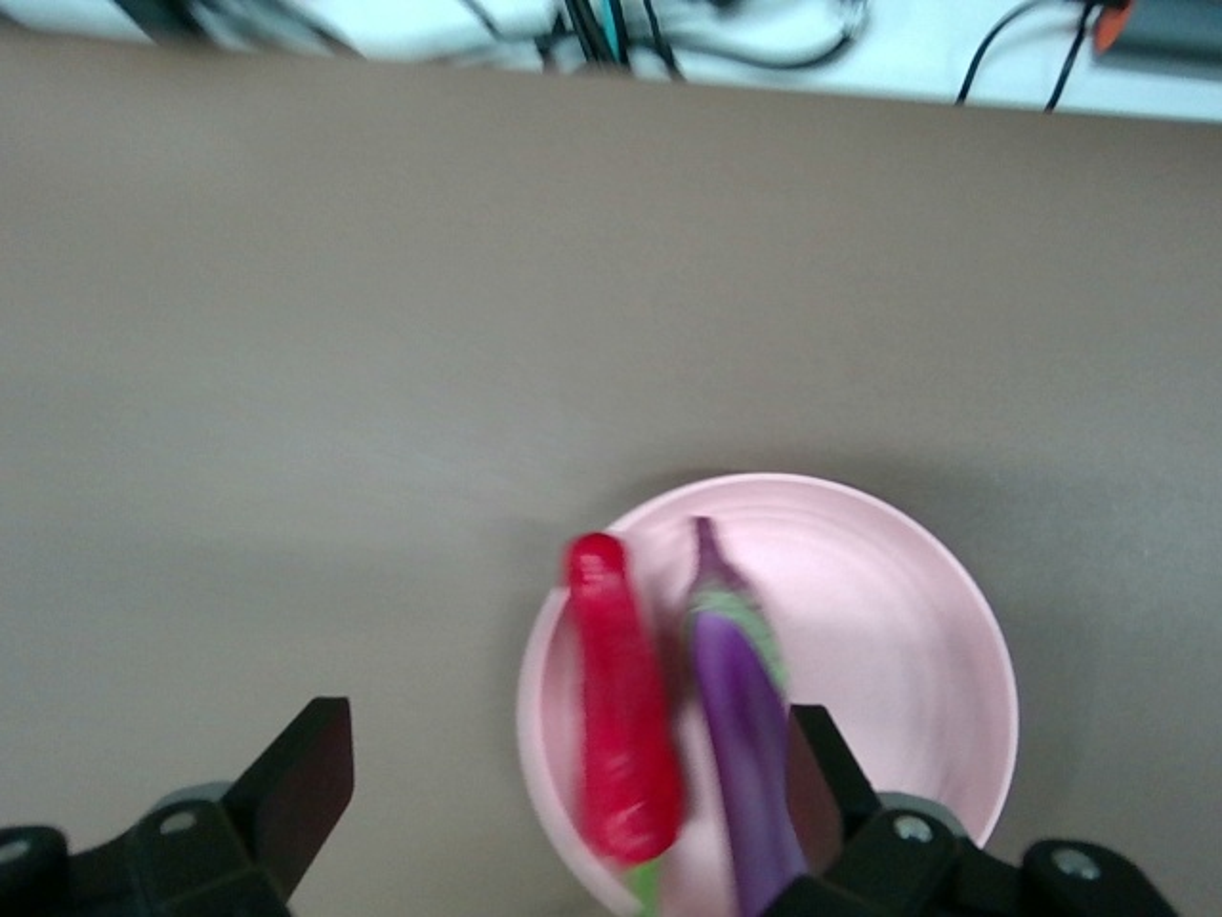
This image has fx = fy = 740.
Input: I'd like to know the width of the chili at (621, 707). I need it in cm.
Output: Looks like 3.5 cm.
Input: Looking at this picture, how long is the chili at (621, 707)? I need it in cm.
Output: That's around 12.8 cm.
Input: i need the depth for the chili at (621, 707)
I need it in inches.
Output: Close to 11.2 in.
